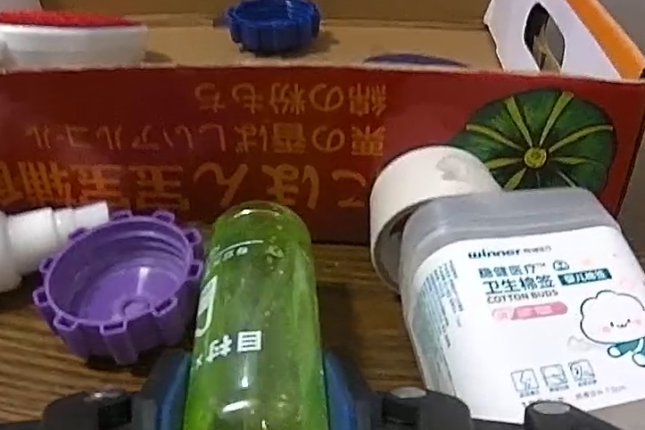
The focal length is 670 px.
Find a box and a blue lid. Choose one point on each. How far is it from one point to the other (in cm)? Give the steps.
Box: pixel (469, 39), depth ≈ 38.0 cm
Blue lid: pixel (261, 23), depth ≈ 39.1 cm
Offset across the image ≈ 12.6 cm
Depth offset = 39.1 − 38.0 = 1.1 cm
Total distance = √(offset across the image² + depth offset²) = √(12.6² + 1.1²) = 12.6 cm
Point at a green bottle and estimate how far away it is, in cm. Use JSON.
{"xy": [256, 410], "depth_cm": 11.7}
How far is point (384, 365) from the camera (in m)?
0.19
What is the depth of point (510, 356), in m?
0.13
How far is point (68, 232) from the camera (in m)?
0.22
